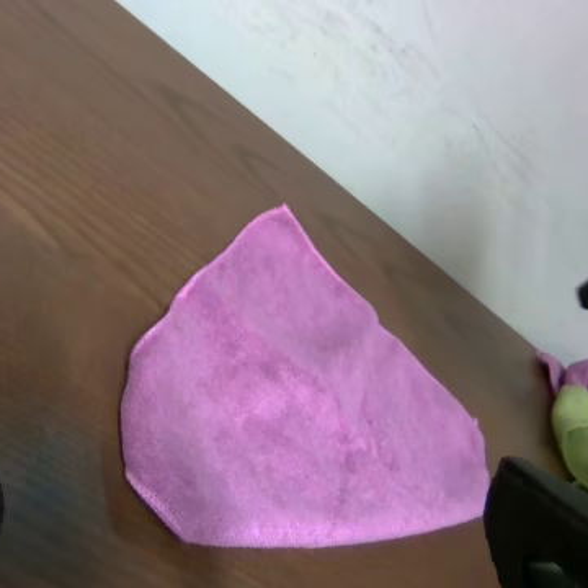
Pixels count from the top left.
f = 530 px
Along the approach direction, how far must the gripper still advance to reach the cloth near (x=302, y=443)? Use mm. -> Estimated 184 mm.
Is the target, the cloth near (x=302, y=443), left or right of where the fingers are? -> I'm going with right.
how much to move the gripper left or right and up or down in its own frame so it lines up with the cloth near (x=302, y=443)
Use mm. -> You'd move 40 mm to the right and 155 mm down.
